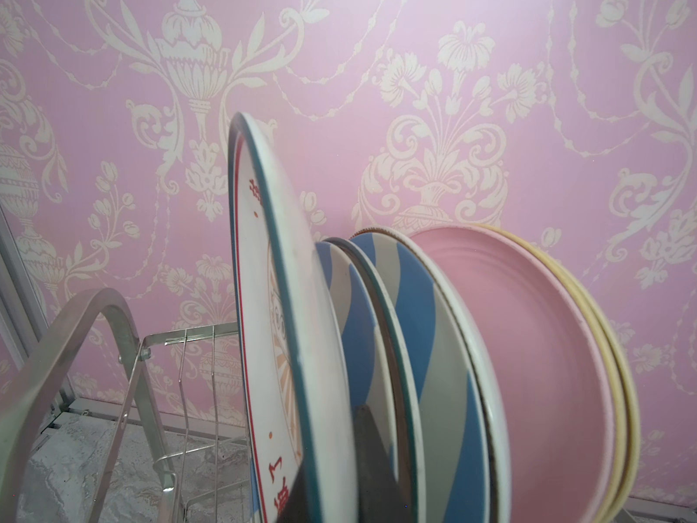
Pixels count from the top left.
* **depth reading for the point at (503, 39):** 279 millimeters
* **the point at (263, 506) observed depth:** 153 millimeters
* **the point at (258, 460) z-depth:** 162 millimeters
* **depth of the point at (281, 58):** 302 millimeters
